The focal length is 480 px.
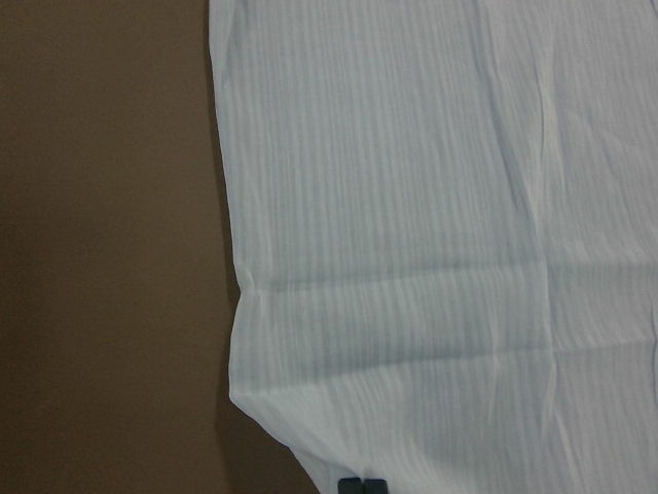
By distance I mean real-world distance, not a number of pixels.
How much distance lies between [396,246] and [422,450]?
0.094 meters

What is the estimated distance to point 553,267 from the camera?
24.2 centimetres

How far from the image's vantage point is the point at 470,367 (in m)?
0.225

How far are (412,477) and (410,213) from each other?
0.121m

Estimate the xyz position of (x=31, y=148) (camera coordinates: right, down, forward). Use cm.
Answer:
(-14.3, -4.8, 22.8)

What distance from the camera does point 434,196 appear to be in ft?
0.800

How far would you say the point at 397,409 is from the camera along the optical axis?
21.5cm

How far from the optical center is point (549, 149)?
0.257 m

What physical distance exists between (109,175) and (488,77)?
20.4 cm

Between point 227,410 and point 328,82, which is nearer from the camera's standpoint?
point 227,410

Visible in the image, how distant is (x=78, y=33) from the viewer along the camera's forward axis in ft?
0.806

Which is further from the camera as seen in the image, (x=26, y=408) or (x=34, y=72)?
(x=34, y=72)

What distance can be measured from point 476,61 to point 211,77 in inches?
5.67

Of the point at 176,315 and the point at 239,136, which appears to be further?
the point at 239,136

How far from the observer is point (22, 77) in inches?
9.31

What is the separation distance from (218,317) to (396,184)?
109 mm

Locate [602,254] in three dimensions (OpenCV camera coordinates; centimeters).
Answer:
(14.1, 0.2, 24.7)

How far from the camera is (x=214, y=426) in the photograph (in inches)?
8.15

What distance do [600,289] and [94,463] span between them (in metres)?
0.249

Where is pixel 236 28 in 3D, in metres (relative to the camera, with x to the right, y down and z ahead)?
(-0.049, -0.118, 0.255)

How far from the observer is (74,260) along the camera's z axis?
0.217 metres
